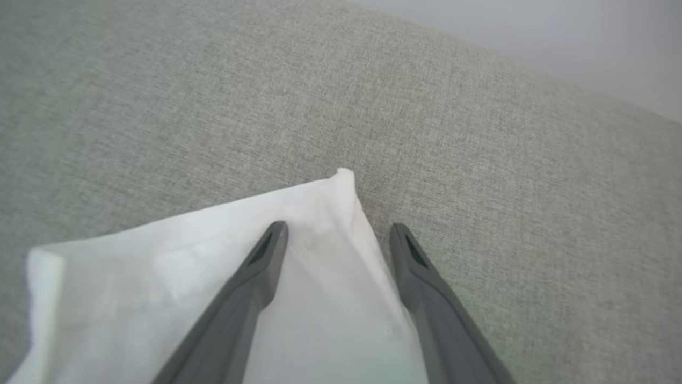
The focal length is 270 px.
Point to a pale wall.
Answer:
(535,36)

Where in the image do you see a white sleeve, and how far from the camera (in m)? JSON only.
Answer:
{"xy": [186, 277], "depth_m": 0.092}

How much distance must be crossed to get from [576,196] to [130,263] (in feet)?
0.671

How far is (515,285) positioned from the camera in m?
0.115

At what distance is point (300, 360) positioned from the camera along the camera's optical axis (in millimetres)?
89

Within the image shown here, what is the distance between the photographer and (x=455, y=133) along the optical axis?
13.5 cm

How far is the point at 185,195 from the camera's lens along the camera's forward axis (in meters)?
0.108

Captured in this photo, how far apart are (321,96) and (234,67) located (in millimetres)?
47

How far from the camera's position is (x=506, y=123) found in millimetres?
144

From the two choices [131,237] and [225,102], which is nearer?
[131,237]

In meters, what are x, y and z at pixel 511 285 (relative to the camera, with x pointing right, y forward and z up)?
(0.075, 0.115, -0.041)

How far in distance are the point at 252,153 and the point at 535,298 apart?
0.465 feet

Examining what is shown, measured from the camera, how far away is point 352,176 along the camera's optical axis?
118 millimetres

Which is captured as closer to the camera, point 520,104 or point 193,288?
point 193,288

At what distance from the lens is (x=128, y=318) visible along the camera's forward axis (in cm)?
8.5

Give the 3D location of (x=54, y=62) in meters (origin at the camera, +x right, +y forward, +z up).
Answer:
(-0.143, 0.122, 0.065)

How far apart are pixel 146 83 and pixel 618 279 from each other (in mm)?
250

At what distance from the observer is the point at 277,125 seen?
0.124 metres

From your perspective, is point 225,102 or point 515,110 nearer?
point 225,102
